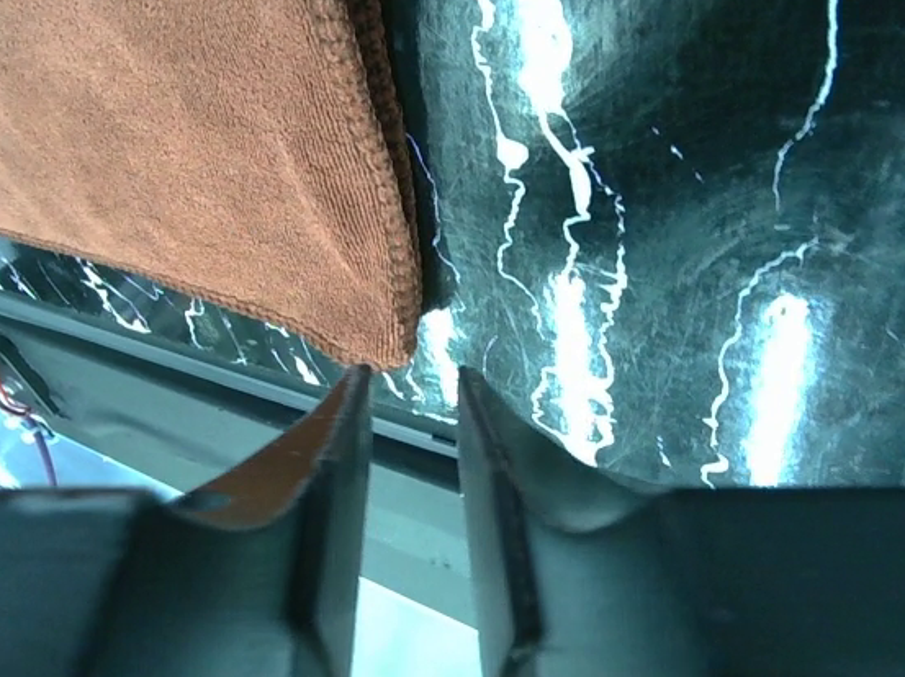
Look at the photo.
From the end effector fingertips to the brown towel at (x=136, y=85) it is 10.6 cm.
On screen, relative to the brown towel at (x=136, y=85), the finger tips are lower.
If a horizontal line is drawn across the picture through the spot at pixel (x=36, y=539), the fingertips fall above it.
